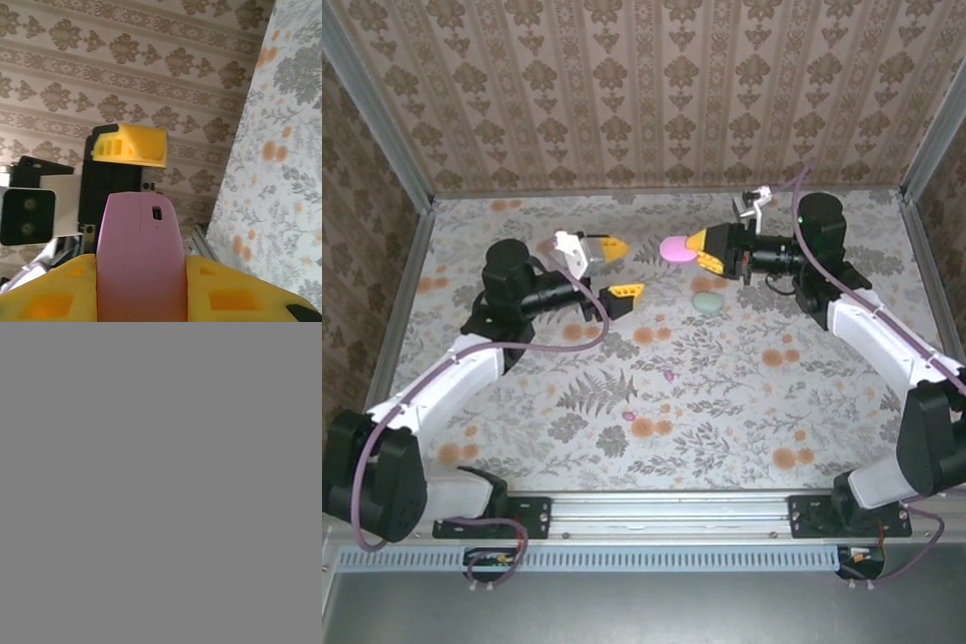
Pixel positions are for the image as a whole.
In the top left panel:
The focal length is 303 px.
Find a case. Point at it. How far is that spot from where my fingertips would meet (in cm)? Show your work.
Where the fingertips would meet: at (141, 271), depth ≈ 9.3 cm
Case: at (139, 265), depth ≈ 8.2 cm
Ahead = object depth − fingertip depth = 8.2 − 9.3 = -1.1 cm
Right of the fingertips ≈ -0.1 cm
Down from the fingertips ≈ -0.6 cm
Distance = √(ahead² + right² + down²) = √((-1.1)² + (-0.1)² + (-0.6)²) = 1.3 cm
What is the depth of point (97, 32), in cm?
68.3
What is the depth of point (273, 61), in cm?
60.4
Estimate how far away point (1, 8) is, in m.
0.646
